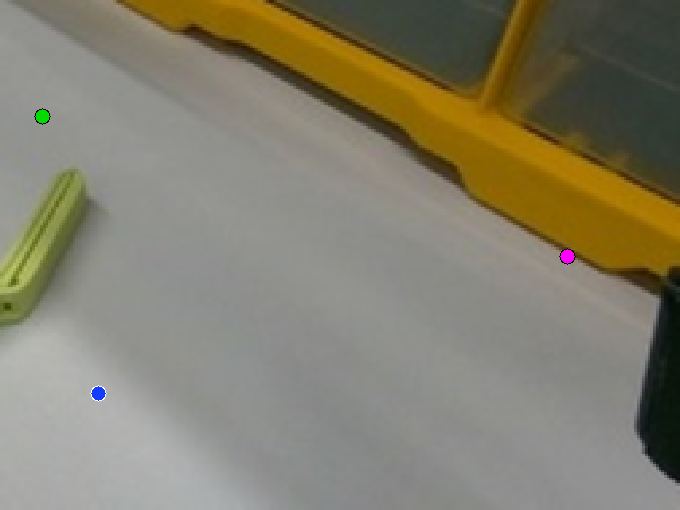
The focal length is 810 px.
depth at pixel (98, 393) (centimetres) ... 19.6
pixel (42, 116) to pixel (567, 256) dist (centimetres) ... 18.3
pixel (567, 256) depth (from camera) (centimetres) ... 27.4
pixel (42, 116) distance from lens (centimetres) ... 27.3
